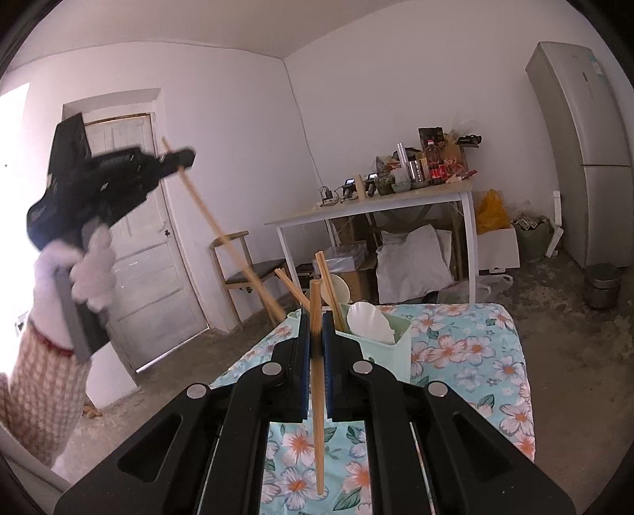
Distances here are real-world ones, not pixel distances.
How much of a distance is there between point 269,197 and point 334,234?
0.694 meters

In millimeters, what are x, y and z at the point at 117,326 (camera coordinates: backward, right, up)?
(-1302, -1427, -471)

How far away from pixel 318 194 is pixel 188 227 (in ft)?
4.983

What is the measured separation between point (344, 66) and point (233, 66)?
3.850 feet

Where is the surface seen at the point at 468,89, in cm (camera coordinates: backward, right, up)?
(-138.0, 133.8, 149.3)

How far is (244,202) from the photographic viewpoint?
1.976 m

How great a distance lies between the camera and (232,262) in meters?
1.836

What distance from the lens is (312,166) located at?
263.7cm

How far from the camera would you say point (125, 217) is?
138.7 centimetres

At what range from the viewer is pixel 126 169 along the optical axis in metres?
0.146

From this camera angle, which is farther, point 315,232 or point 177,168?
point 315,232

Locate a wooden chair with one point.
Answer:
(242, 281)

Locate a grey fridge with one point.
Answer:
(587, 151)

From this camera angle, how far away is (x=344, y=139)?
231.2 centimetres

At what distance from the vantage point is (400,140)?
1.964m

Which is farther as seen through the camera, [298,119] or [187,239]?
[298,119]

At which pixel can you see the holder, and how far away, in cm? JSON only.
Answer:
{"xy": [396, 349], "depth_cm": 24.0}

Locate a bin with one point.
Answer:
(602,285)

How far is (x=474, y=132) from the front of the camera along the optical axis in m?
1.499

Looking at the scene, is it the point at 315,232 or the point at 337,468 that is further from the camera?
the point at 315,232

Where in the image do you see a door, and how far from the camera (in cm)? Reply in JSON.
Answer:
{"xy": [143, 254], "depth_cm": 150.0}

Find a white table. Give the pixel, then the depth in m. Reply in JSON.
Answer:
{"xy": [377, 206], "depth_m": 1.077}

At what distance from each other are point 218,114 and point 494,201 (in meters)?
2.421
